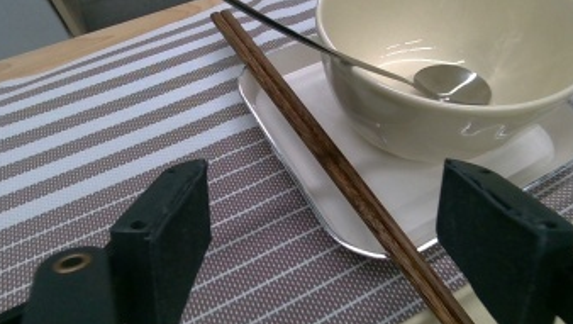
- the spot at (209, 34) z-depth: 281 millimetres
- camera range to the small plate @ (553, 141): 195 millimetres
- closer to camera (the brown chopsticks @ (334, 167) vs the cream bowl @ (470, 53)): the brown chopsticks
